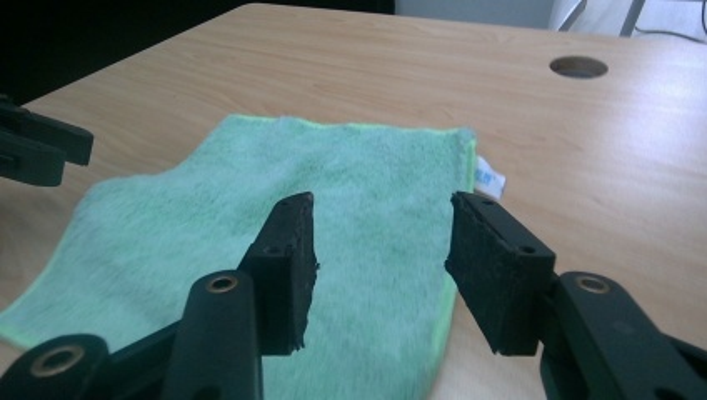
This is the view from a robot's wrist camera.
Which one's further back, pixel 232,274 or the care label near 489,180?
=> The care label near 489,180.
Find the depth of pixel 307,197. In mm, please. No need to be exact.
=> 99 mm.
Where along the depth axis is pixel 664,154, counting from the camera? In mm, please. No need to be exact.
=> 248 mm.
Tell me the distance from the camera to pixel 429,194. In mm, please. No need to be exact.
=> 248 mm.
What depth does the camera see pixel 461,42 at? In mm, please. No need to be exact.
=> 419 mm.
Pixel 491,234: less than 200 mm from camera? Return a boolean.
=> True
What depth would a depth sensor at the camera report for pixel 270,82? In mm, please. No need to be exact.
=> 402 mm.
